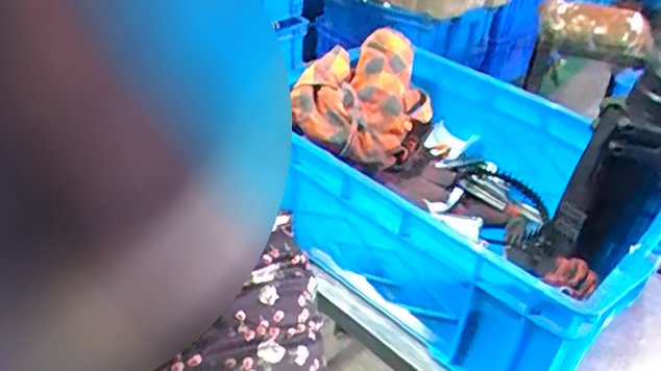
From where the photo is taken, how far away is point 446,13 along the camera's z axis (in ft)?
5.709

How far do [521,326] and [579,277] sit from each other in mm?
91

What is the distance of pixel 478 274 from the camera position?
547 millimetres

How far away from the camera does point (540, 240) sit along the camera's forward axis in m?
0.710

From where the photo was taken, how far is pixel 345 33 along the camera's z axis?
1.837 metres

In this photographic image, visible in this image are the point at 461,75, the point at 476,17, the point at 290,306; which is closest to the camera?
the point at 290,306

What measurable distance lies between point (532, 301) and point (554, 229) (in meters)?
0.191

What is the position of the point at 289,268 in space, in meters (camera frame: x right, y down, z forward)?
(-0.019, 0.037, 0.277)

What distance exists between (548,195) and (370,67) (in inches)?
11.17

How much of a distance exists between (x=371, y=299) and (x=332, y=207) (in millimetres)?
110

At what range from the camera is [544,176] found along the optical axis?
2.572 ft

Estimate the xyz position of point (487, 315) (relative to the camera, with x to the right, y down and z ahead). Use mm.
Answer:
(146, 121, 572)

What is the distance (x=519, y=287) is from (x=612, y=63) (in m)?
1.111

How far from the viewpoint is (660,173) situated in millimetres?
647

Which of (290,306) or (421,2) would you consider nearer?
(290,306)

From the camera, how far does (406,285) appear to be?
625mm

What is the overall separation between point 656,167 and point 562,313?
0.234 meters

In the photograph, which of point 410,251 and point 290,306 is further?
point 410,251

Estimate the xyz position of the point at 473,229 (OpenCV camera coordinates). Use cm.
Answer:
(16.2, 5.0, 69.1)

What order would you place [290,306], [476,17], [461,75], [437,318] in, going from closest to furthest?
[290,306], [437,318], [461,75], [476,17]

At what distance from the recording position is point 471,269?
55.1cm

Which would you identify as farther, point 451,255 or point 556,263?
point 556,263

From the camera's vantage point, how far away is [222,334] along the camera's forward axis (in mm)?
248
